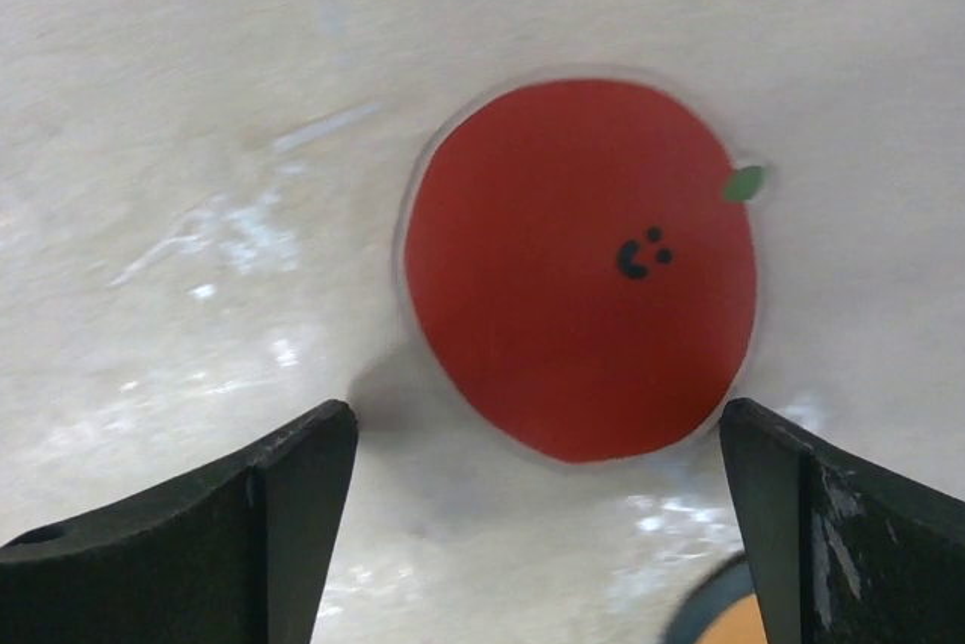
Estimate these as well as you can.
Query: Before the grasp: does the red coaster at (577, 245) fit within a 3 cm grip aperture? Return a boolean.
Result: False
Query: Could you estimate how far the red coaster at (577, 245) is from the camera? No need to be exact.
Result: About 14 cm.
